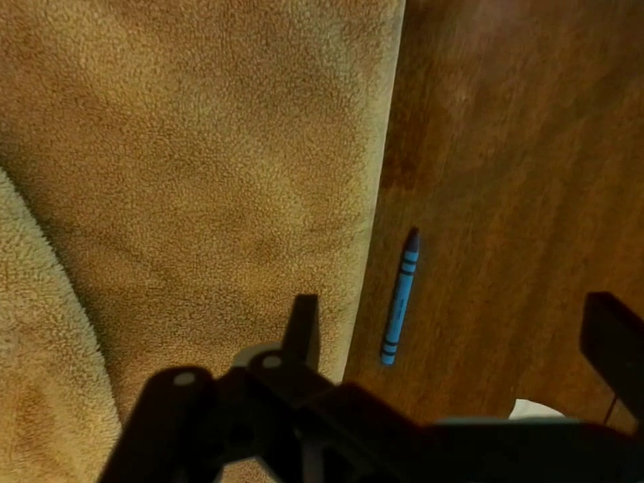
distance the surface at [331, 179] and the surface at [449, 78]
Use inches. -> 3.2 inches
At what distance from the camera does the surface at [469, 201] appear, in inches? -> 10.7 inches
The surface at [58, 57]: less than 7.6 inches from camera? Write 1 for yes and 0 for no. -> 0
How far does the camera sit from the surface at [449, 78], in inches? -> 10.0 inches
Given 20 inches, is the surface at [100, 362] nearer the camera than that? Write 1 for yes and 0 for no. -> 1
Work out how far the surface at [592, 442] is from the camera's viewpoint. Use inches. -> 3.4 inches
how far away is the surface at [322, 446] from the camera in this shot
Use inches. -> 3.7 inches
